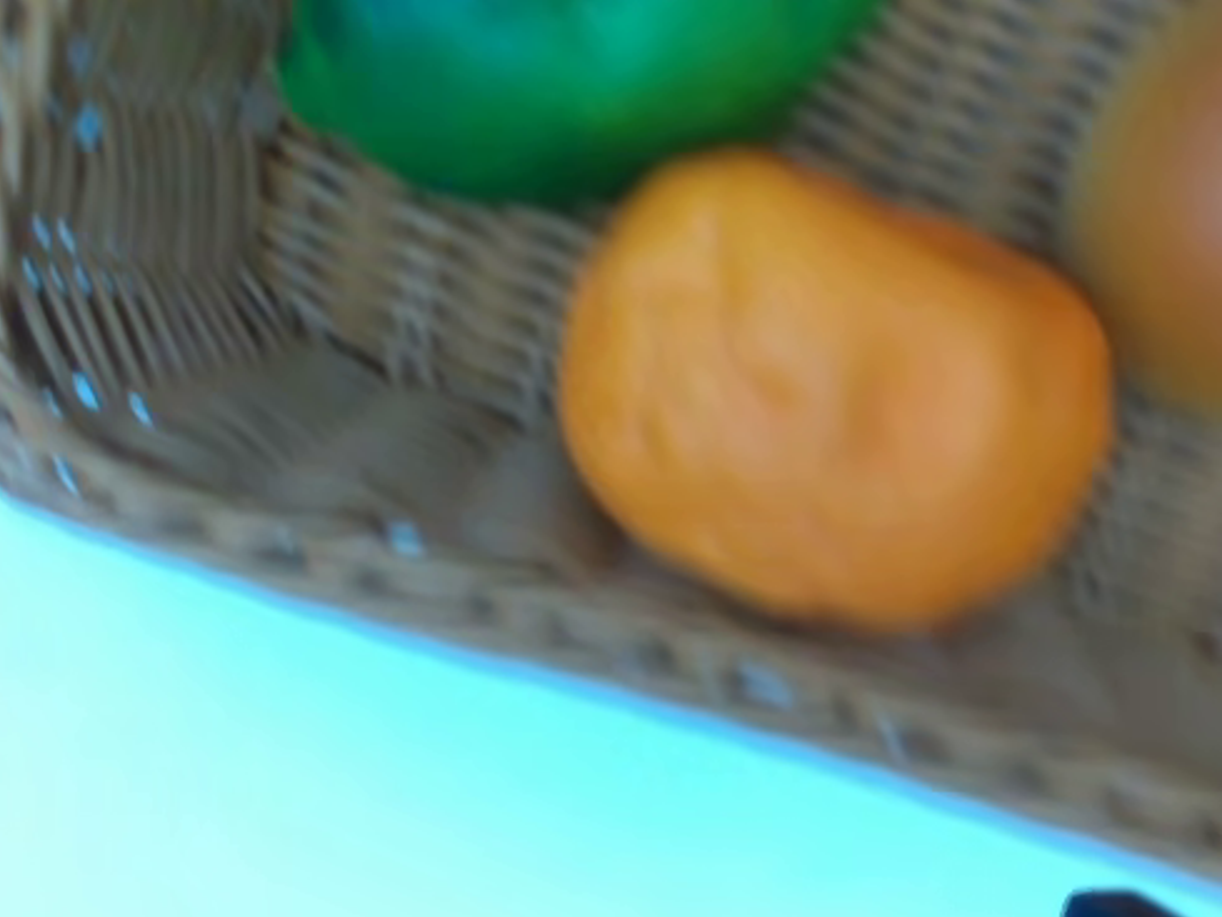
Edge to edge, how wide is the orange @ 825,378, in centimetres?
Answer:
Approximately 7.4cm.
